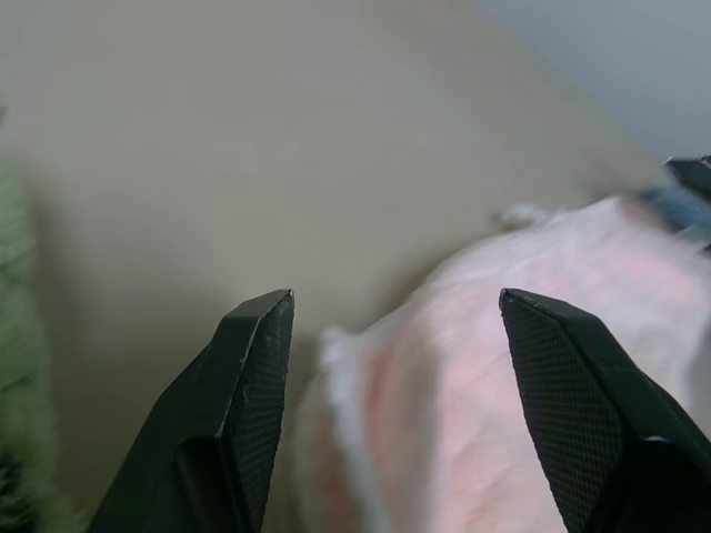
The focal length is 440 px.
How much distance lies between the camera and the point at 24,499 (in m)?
0.093

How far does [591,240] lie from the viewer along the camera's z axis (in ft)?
1.060

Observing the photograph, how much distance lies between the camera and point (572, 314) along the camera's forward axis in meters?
0.082

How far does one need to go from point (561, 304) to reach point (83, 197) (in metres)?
0.153

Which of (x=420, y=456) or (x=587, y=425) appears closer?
(x=587, y=425)

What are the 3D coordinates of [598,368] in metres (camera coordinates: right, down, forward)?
(0.038, 0.016, 0.068)

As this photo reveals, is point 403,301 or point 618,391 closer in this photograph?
point 618,391

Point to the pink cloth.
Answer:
(478,378)

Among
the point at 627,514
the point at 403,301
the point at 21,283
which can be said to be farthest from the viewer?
the point at 403,301

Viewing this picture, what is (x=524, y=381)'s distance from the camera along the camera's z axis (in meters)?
0.093

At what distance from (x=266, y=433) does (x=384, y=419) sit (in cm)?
7.7

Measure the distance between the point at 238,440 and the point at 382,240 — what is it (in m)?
0.164

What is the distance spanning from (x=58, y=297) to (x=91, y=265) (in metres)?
0.015

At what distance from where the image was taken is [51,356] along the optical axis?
11.3cm

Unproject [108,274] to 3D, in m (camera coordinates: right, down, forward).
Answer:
(-0.078, 0.002, 0.137)

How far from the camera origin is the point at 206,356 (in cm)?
7.0

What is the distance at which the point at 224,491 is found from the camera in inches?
2.43

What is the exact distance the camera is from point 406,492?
132 mm
